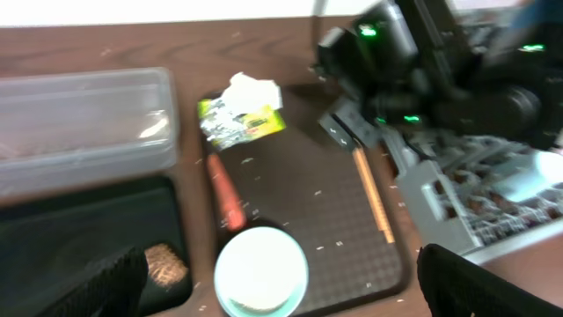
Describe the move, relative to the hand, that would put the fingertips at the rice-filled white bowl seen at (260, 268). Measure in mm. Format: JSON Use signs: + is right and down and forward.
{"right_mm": -32, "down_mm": 247, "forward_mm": 226}
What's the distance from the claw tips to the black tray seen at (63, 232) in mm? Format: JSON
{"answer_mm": 436}
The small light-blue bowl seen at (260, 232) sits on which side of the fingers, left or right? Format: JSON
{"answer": "left"}
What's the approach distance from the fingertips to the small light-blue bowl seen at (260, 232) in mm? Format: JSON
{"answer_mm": 242}
